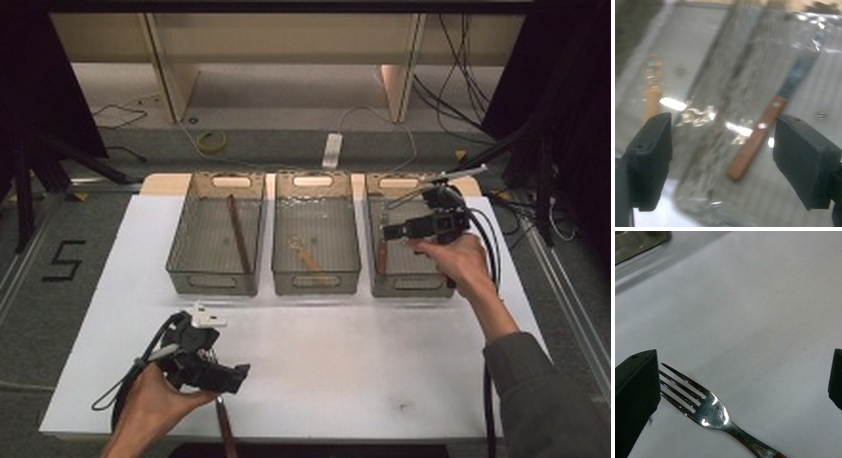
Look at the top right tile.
(1) How do the wooden-handled knife near (755,142) and point (689,65) compare, which is closer to the camera?
Solution: The wooden-handled knife near (755,142).
(2) How do point (678,185) and point (783,34) compare, which is closer to the camera?
Solution: Point (678,185).
(3) how far between the wooden-handled knife near (755,142) and point (840,77)
Roughly is fine. Say it as you would aloud.
Solution: Twelve centimetres.
(4) Point (767,76) is how far from the camera? Roughly is fine. Say it as you would aloud.
Solution: Twenty-five centimetres.
(5) Looking at this photo, what's the depth of point (840,77)? Roughly is fine. Say it as you would aloud.
Solution: Twenty-three centimetres.
(6) Now find how far point (678,185) is from point (689,65). Roughly is fine. Say it as you would aloud.
Solution: Sixteen centimetres.
(7) what's the real distance point (836,41) to point (767,76)
Roughly is fine. Say it as you would aloud.
Solution: Nine centimetres.
